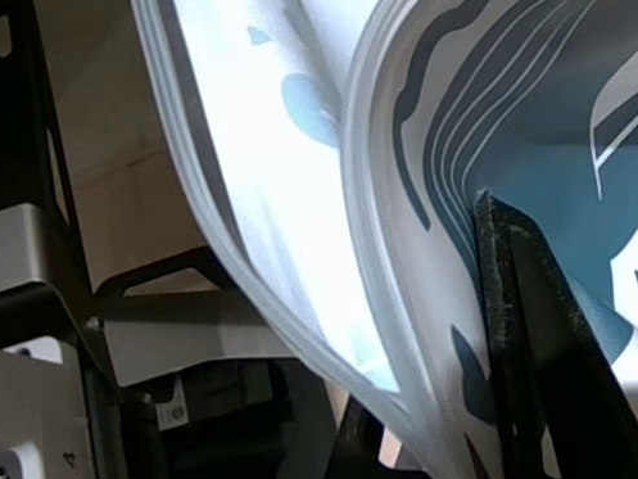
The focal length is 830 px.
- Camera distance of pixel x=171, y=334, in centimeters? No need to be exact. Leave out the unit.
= 90
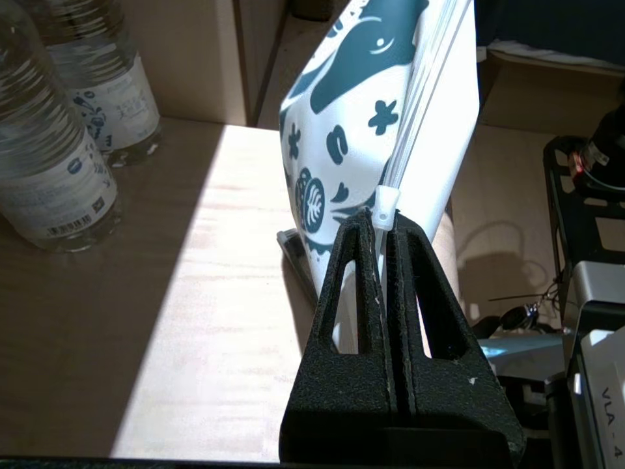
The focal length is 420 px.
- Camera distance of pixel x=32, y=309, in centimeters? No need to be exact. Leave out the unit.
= 28
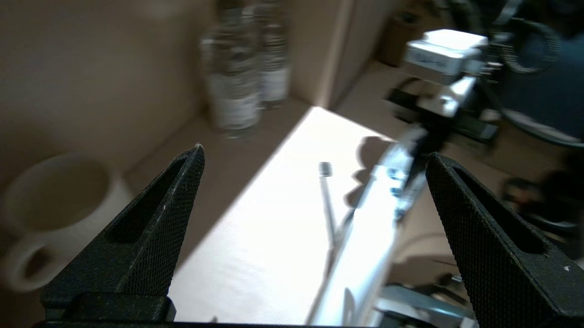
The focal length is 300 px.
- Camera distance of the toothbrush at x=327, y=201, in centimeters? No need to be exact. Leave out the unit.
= 40
